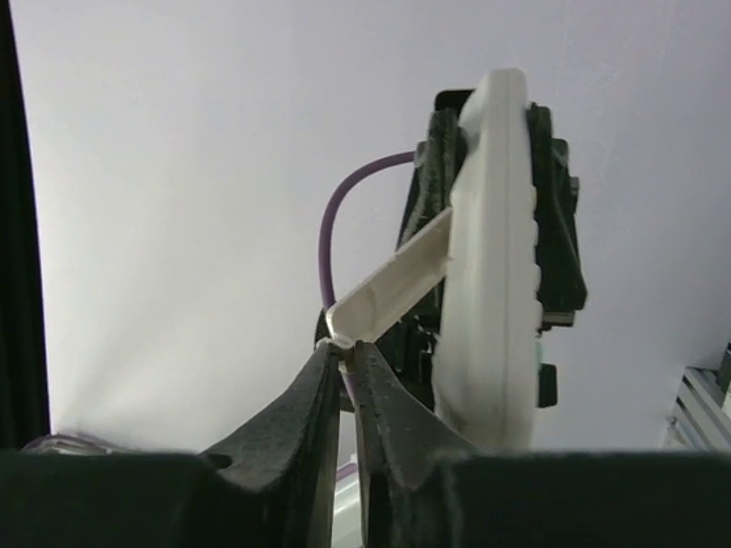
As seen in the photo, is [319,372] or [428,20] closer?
[319,372]

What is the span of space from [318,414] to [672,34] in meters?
0.67

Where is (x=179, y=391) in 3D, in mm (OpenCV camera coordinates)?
(-285, 180, 859)

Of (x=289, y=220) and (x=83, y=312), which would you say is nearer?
(x=289, y=220)

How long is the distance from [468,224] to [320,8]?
60.2 cm

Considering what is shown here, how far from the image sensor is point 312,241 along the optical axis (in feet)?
2.46

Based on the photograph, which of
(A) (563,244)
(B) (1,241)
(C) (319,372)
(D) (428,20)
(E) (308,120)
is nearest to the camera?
(C) (319,372)

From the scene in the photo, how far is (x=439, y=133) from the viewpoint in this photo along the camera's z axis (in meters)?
0.17

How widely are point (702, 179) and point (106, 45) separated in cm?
73.7

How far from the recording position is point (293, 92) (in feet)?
2.29

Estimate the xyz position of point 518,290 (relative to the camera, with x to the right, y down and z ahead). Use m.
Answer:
(0.033, 0.004, 0.123)

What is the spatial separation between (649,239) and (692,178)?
0.08 metres

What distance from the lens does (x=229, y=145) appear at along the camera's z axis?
0.73m

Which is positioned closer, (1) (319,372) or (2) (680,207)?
(1) (319,372)

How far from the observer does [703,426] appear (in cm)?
64.0

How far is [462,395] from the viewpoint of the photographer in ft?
0.38

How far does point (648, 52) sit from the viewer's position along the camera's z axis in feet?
2.03

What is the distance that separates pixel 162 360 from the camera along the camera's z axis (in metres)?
0.85

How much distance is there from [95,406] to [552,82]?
81.4 centimetres

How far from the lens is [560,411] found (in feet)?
2.48

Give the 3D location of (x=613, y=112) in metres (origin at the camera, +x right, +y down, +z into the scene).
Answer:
(0.275, -0.179, 0.642)

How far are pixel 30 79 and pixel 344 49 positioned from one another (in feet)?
1.42

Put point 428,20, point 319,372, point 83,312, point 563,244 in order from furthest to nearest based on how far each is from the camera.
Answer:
point 83,312 → point 428,20 → point 563,244 → point 319,372
